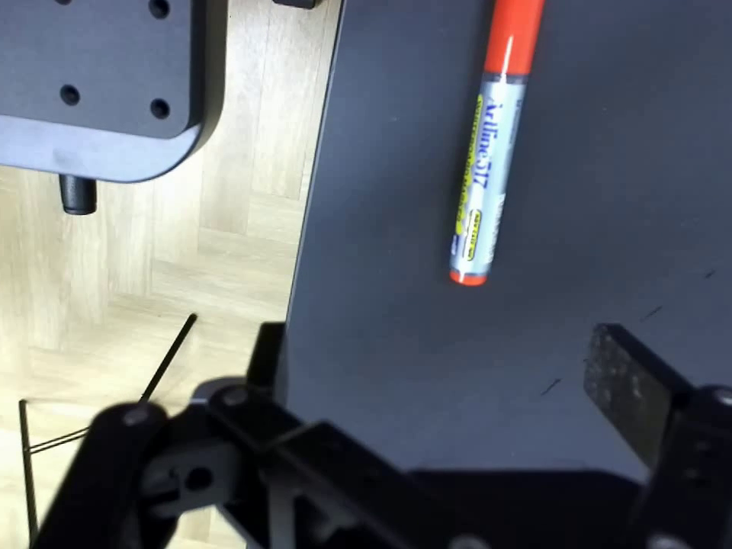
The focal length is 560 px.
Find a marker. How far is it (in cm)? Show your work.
Pixel: (490, 178)
Edges: (472, 136), (513, 144)
Apparent span = √((513 − 472)² + (144 − 136)²) = 42 px
Real span ≈ 1.7 cm
Distance from the camera = focal length × real span / apparent span = 560 × 1.7 / 42 = 22.7 cm
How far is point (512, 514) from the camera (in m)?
0.086
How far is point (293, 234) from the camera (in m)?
1.081
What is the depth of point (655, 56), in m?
0.230
